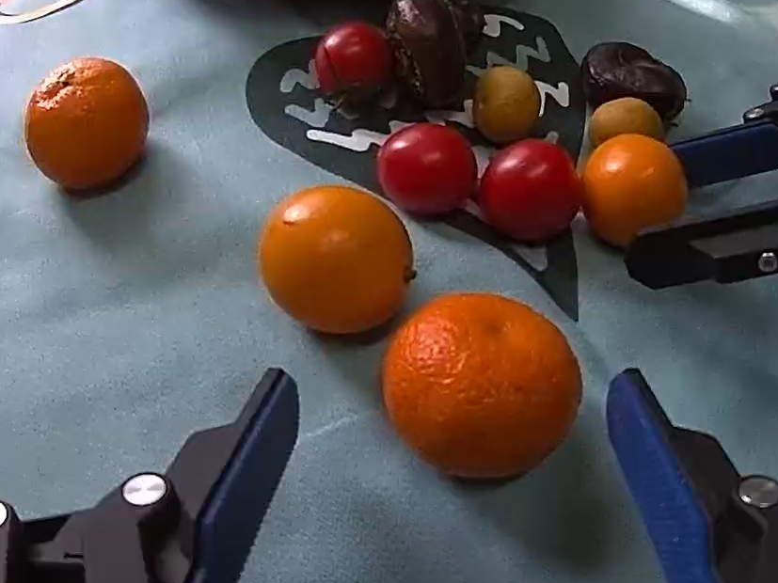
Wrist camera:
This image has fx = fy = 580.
Looking at the image, the dark fruit at (616, 70) is positioned relative to the red fruit at (532, 188) in this vertical direction: up.
Horizontal centring requires the red fruit at (532, 188) to move toward the left.
Centring the dark fruit at (616, 70) horizontally in the photo means moving it to the left.
